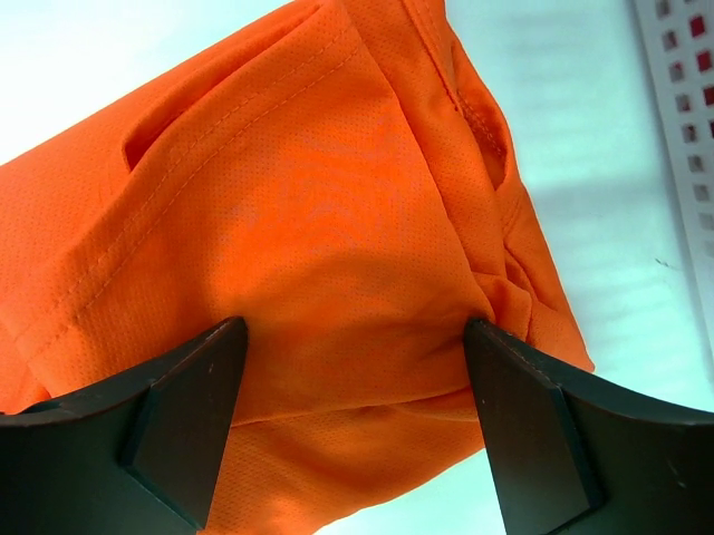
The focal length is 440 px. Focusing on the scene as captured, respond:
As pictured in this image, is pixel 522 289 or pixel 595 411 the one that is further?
pixel 522 289

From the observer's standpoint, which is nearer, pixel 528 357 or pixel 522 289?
pixel 528 357

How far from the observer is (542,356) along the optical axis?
0.10 meters

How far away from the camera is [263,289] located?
13.2 centimetres

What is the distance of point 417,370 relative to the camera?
141 millimetres

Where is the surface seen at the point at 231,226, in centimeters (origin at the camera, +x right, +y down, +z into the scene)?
(-3.7, -1.2, 13.4)

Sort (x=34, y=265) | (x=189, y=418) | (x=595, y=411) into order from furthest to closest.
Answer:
(x=34, y=265), (x=189, y=418), (x=595, y=411)

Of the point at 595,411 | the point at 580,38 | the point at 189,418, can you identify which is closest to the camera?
the point at 595,411

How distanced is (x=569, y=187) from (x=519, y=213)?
0.106ft

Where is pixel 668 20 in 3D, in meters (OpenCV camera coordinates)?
(0.108, -0.084, 0.148)

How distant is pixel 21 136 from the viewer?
14.0cm

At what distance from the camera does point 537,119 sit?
0.16 metres

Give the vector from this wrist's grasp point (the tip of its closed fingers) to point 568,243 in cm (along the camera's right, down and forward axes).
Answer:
(8.4, -2.9, 2.1)

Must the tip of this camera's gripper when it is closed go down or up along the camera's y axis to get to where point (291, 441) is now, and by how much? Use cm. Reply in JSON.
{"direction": "down", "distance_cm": 3.5}

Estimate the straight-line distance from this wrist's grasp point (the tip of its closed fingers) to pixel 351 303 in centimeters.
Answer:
1.8

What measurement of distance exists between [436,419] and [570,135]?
0.382 ft

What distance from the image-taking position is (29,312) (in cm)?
12.1

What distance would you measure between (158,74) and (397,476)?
15.7 centimetres

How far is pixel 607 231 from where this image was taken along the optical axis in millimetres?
172

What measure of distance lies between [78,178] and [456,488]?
0.571 ft

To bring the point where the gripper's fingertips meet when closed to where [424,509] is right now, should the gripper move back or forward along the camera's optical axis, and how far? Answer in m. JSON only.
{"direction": "forward", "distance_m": 0.026}

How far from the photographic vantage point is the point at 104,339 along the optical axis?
4.73 inches

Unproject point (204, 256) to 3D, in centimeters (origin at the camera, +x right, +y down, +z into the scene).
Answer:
(-4.5, -0.3, 13.3)

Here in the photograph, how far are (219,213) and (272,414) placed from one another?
0.210 feet

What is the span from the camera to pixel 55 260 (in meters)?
0.12

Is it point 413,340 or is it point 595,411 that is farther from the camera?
point 413,340

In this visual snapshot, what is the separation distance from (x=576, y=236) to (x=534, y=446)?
10.8 centimetres
